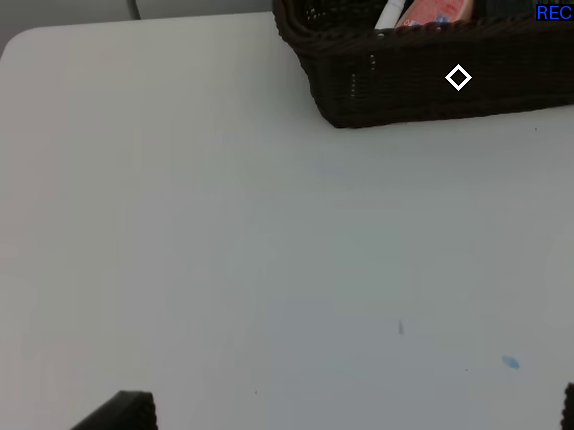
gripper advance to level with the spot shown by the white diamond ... 41.3 centimeters.
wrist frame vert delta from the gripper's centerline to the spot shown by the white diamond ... 0.7 centimeters up.
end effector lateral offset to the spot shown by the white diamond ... 9.3 centimeters right.
